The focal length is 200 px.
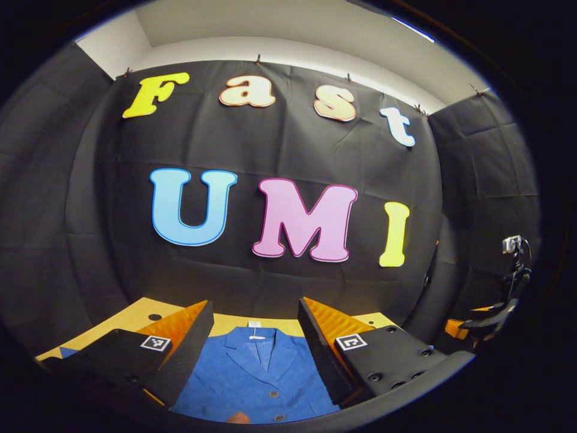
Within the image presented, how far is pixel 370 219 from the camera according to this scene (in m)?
0.742

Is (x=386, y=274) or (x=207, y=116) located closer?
(x=207, y=116)

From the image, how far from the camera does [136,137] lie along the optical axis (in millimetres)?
575

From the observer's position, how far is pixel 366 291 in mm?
749

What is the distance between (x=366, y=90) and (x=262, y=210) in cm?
94.9

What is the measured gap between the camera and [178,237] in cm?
62.9

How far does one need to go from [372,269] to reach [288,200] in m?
0.487

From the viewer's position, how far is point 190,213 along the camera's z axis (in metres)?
0.641

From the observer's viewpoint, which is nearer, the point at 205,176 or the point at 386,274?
the point at 205,176

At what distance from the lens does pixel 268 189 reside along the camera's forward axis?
2.233ft

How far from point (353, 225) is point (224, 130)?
0.666 metres

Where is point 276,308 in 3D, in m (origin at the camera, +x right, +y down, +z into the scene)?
(-0.034, 0.424, 0.704)

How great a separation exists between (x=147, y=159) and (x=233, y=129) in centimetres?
38.3

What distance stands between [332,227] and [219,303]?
0.562m

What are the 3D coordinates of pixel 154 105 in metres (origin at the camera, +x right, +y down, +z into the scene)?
(-0.587, -0.607, 0.591)

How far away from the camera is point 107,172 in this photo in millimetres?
546

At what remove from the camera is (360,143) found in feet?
2.460

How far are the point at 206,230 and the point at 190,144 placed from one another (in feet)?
1.280

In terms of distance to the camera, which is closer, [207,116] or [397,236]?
[207,116]

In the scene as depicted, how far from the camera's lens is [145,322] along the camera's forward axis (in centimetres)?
44.5

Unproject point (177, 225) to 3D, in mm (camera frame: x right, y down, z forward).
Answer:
(-411, 36, 627)
